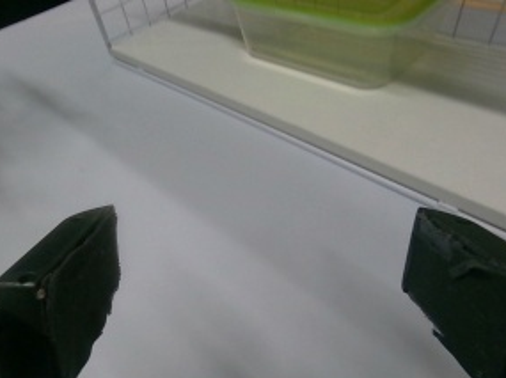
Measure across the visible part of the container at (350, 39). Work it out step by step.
Physical size ~ 13.2 cm
Opposite edges: (245, 44), (425, 44)
Apparent size = 425 - 245 = 180 px
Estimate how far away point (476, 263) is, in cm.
7.2
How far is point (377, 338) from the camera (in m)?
0.164
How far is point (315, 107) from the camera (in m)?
0.260
